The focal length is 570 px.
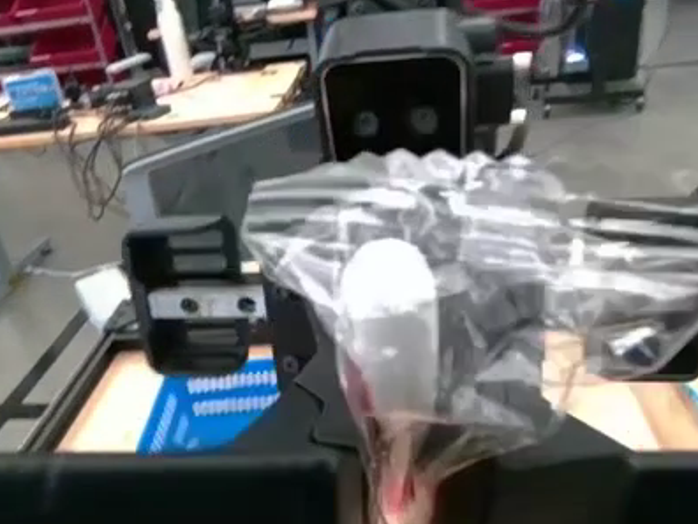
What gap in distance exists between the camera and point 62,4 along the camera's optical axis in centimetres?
417.0

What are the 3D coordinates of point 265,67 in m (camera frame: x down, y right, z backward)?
(-0.787, -0.341, -2.284)

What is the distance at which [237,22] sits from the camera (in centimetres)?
228.1

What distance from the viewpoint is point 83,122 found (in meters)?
1.881

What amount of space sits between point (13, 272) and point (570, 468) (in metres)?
3.081

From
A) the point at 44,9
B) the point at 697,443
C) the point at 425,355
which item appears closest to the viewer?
the point at 425,355

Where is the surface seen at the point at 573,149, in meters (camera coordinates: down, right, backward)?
(-0.636, 1.262, -3.211)

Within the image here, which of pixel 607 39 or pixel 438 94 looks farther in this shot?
pixel 607 39

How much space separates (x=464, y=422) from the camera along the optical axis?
6.7cm

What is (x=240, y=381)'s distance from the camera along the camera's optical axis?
528 mm

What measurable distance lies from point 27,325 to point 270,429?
2633 millimetres

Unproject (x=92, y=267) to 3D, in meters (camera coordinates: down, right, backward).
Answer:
(0.025, -1.226, -2.696)

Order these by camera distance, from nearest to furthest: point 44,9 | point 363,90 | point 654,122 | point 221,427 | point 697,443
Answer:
point 363,90 < point 697,443 < point 221,427 < point 654,122 < point 44,9

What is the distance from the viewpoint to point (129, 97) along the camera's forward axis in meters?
1.924

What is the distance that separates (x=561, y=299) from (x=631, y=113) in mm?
4051

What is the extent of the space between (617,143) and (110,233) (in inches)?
111.11

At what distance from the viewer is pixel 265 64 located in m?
2.352

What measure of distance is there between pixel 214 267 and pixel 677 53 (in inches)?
211.46

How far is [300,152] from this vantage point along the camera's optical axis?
94.8 cm

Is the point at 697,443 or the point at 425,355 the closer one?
the point at 425,355

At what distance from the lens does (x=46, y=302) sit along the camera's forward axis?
2.472 meters

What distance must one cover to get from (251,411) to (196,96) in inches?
66.88
